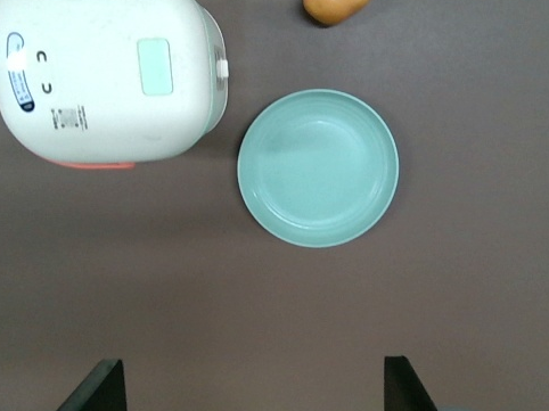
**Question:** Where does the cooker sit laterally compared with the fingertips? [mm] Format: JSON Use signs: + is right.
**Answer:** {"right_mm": -144}

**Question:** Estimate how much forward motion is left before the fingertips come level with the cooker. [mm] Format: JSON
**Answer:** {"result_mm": 220}

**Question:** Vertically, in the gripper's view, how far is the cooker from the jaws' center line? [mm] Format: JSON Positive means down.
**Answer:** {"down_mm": -138}

